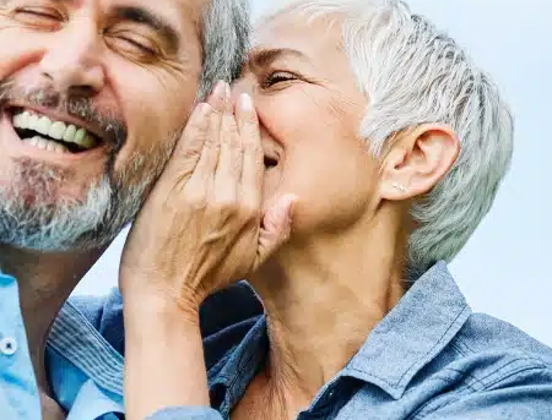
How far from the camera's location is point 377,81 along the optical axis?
11.7 ft

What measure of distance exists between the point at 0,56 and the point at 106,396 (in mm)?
799

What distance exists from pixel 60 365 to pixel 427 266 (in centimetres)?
109

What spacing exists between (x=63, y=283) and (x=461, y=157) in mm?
1170

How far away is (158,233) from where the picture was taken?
3.23 meters

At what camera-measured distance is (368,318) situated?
3527 mm

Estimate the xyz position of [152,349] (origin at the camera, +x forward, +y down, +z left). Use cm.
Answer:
(303, 32, 28)

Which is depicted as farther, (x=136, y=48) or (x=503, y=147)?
(x=503, y=147)

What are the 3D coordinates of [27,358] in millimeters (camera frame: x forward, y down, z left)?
(2639, 294, 492)

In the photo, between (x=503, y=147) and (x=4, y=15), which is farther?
(x=503, y=147)

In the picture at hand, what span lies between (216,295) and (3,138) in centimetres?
122

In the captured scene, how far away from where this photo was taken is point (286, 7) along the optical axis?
3.76m

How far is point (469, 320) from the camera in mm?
3283

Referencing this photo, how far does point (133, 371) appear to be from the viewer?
2.99m

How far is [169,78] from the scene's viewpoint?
319 centimetres

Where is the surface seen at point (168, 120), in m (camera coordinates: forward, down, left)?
(3.22, -0.21, 0.26)

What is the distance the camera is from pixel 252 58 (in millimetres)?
3679

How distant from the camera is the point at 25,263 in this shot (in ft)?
10.0

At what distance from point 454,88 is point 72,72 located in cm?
121

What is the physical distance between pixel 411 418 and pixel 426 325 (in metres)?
0.30
